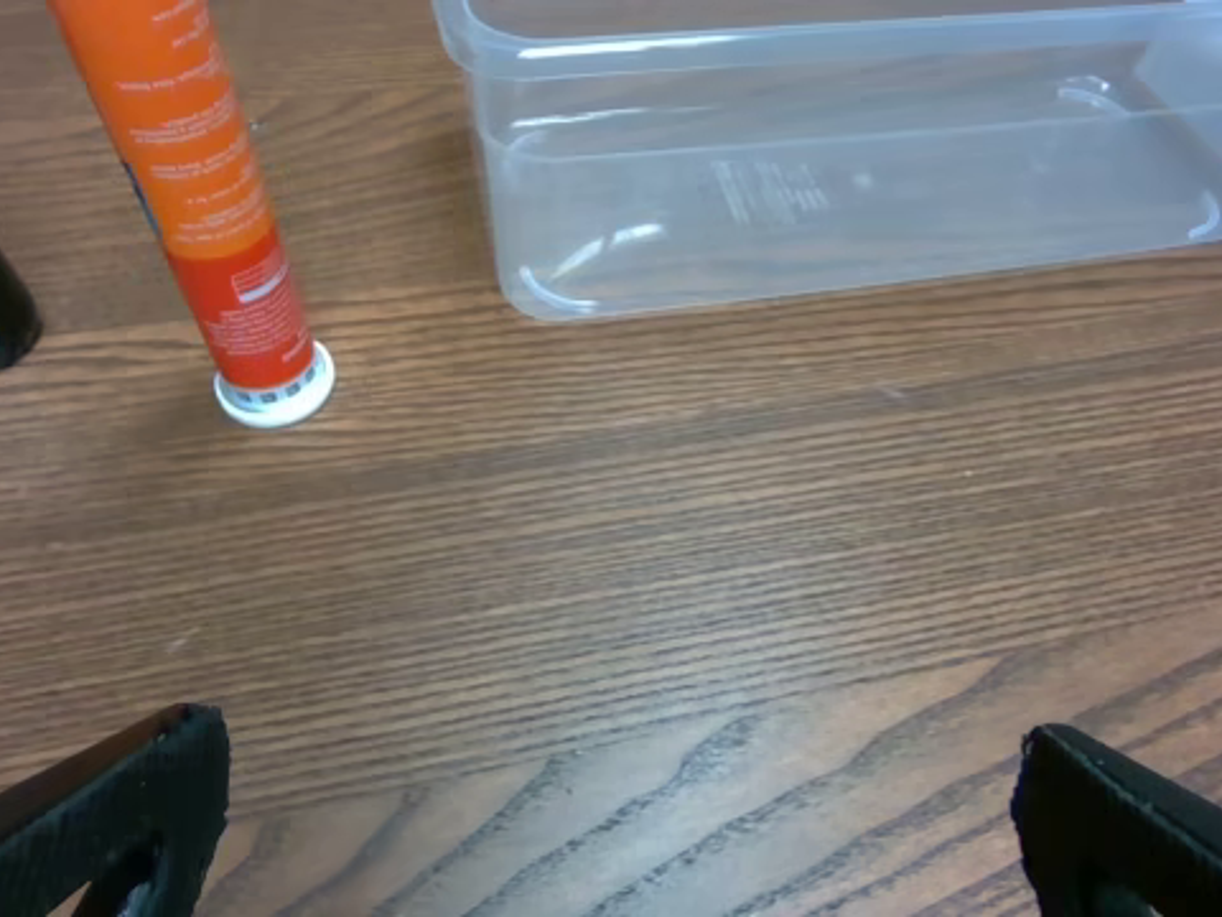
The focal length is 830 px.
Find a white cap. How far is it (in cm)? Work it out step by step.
Pixel: (268, 408)
Endpoints: (223, 408), (334, 373)
Size in the image = √((334 - 223)² + (408 - 373)²) = 116 px
Physical size ≈ 3.3 cm
Distance = focal length × physical size / size in the image = 830 × 3.3 / 116 = 23.6 cm
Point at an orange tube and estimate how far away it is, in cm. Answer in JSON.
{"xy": [143, 42], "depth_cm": 15.5}
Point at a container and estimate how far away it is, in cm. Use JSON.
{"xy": [744, 149], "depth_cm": 22.3}
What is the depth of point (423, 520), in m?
0.227
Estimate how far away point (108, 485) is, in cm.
22.8
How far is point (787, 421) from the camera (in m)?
0.254
